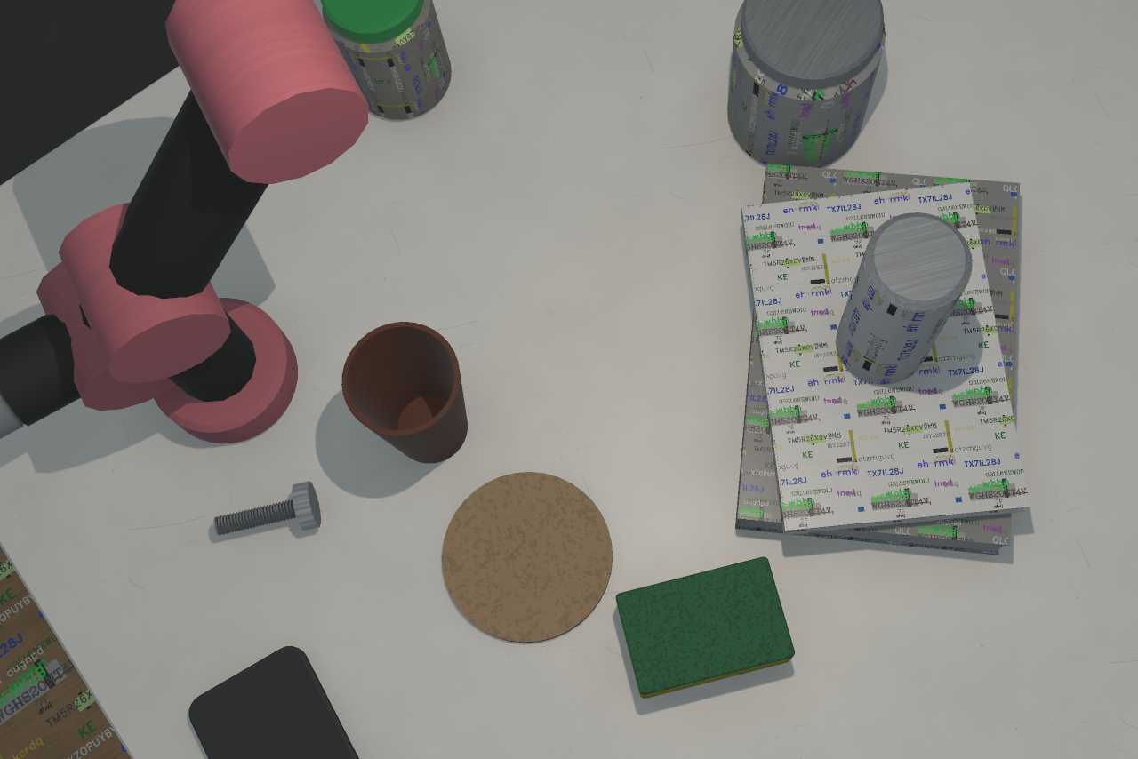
Input: Is the jar near (803, 77) more than 40cm from where the picture was taken? Answer yes or no.
Output: Yes.
Input: Guess how far pixel (661, 344) is from the lens. Report lengths in centimeters.
Output: About 88.6cm.
Input: Straight-line distance, the cup near (407, 390) to the jar near (803, 77) (centimeters)?
Output: About 30.1cm.
Input: If I'm looking through this camera, how far away is the coaster near (527, 557) (centimeters)?
Output: About 84.8cm.
Input: If I drew a straight line from the coaster near (527, 557) to pixel (113, 738), how long would it be (centimeters)?
Output: About 98.7cm.
